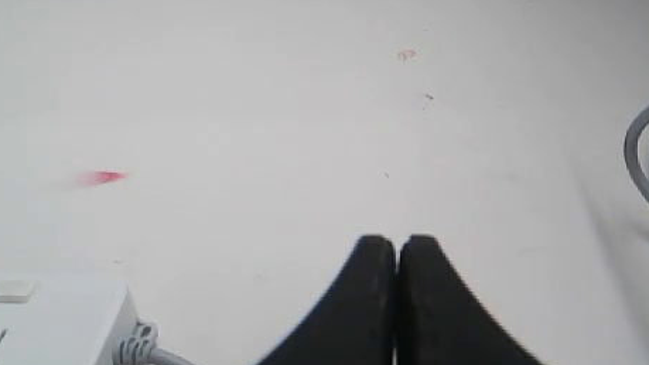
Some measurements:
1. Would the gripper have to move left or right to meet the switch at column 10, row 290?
Left
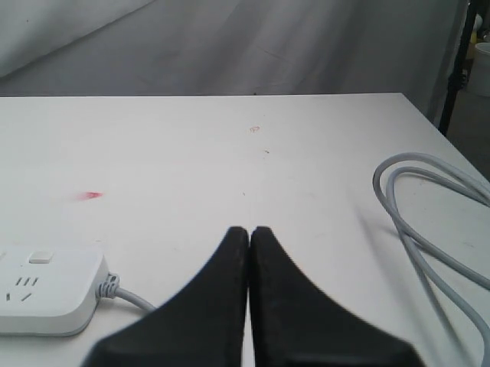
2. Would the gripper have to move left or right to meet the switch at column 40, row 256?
Left
